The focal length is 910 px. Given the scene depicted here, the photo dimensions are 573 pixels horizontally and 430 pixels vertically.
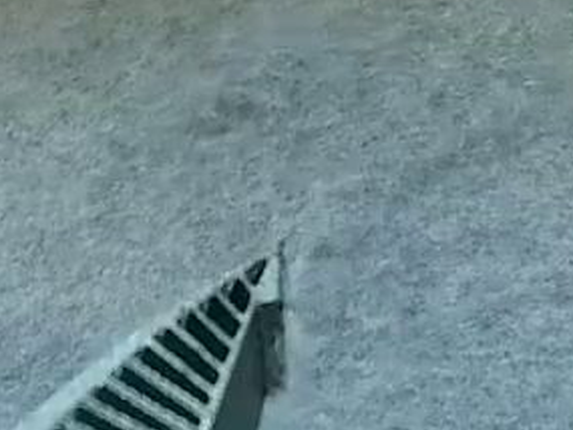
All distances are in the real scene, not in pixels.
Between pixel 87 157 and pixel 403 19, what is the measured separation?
0.121m

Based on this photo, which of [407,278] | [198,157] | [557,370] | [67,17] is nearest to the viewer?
[557,370]

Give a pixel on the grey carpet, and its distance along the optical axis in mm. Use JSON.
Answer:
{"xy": [171, 63], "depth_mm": 332}

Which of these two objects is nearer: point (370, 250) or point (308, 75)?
point (370, 250)

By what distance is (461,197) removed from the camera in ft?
0.879

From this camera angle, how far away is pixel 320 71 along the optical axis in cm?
31.2

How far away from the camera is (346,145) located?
0.289 meters

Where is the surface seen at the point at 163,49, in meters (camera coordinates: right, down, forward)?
(-0.046, -0.062, 0.339)

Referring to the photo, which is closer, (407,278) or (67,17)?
(407,278)

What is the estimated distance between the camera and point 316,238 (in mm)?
272

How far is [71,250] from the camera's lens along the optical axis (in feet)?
0.964

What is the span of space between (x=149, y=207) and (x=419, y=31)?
0.111m

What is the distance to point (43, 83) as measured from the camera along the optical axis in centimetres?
34.5

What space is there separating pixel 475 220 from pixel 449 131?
35 mm

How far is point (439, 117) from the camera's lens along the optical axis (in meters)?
0.287

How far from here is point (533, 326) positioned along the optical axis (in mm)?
240

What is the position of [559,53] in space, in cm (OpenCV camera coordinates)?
(8.9, -5.2, 29.0)

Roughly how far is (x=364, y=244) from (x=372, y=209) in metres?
0.012
